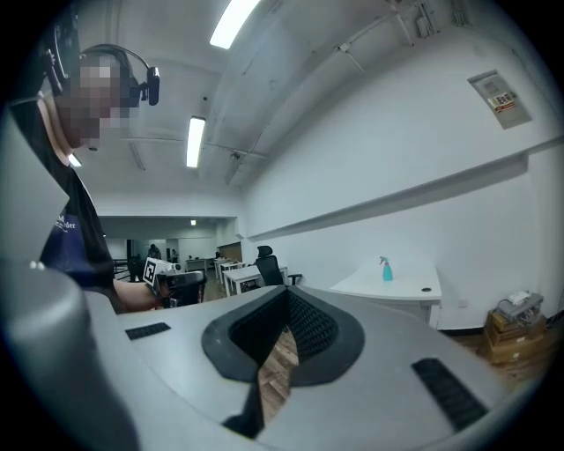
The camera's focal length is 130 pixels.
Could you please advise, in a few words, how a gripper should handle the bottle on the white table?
Grip its body gently, keeping it upright
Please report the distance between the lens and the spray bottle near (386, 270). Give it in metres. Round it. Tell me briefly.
Approximately 0.9 m.
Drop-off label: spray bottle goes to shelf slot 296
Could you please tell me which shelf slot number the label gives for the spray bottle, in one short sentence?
The label gives shelf slot 296 for the spray bottle.
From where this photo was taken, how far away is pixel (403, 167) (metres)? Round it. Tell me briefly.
Estimated at 0.9 m.
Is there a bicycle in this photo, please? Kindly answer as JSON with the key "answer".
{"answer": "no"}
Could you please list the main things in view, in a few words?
Person, spray bottle, tables, office chair, boxes, ceiling lights
